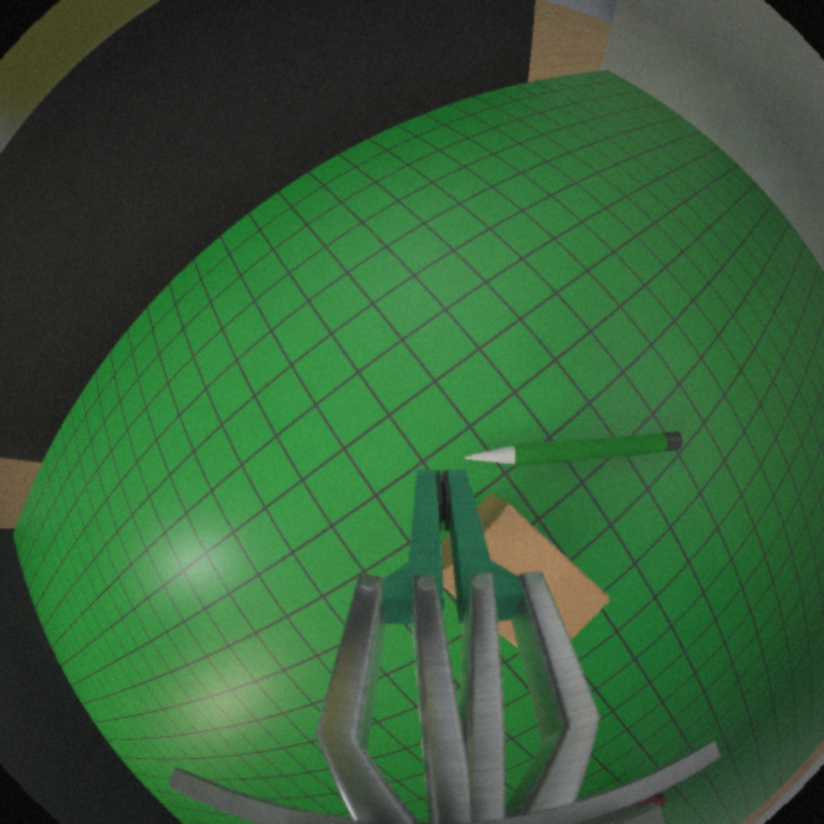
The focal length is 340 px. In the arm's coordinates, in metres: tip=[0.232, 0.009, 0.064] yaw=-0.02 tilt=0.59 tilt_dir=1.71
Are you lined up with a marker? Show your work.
Marker: pixel (583, 449)
Spot straight below the gripper: (444, 480)
Offset right in the picture ≈ 0.079 m
Offset up in the picture ≈ 0.015 m
Picture right, in the arm's axes = (cos(yaw), sin(yaw)) = (cos(-0.02), sin(-0.02)) = (1.000, -0.020)
Picture up, in the arm's axes = (-sin(yaw), cos(yaw)) = (0.020, 1.000)
Move = offset right × picture right + offset up × picture up = 0.079 × (1.000, -0.020) + 0.015 × (0.020, 1.000) = (0.079, 0.013) m
Target = tip + move = (0.232, 0.009) + (0.079, 0.013) = (0.311, 0.022) m
Length of the move = √(0.079² + 0.013²) = 0.080 m
Lined up (within 0.02 m)? 0.080 ≥ 0.02, so no
